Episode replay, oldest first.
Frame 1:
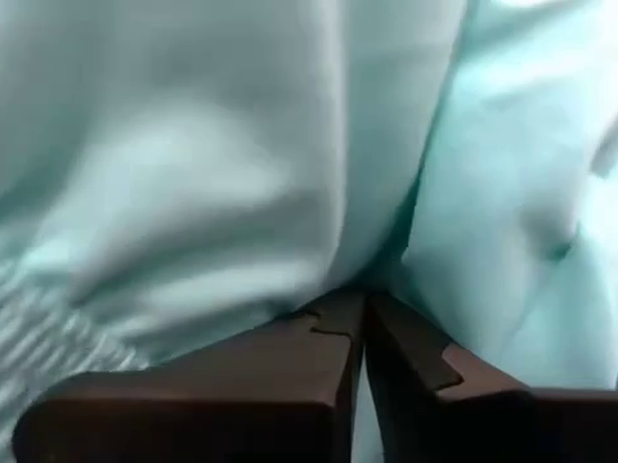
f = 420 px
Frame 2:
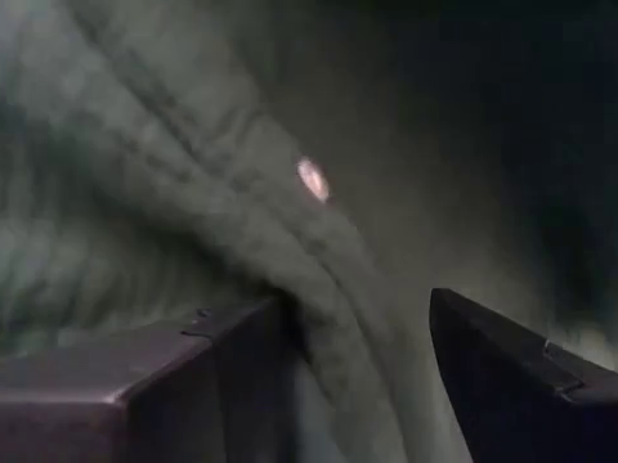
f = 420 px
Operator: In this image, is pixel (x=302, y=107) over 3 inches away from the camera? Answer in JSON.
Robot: {"value": true}
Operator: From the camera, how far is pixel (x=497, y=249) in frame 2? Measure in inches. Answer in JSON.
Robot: {"value_in": 6.0}
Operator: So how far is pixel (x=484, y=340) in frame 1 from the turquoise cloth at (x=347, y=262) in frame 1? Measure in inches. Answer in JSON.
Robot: {"value_in": 1.6}
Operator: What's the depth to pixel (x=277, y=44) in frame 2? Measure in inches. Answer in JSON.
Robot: {"value_in": 4.9}
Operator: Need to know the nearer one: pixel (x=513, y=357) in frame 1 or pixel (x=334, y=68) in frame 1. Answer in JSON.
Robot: {"value": "pixel (x=334, y=68) in frame 1"}
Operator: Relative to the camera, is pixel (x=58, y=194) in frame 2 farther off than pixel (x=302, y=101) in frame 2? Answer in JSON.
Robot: {"value": false}
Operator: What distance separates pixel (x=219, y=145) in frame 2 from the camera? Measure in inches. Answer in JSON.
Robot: {"value_in": 4.0}
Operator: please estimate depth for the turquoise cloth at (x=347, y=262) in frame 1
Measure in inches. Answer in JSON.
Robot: {"value_in": 3.8}
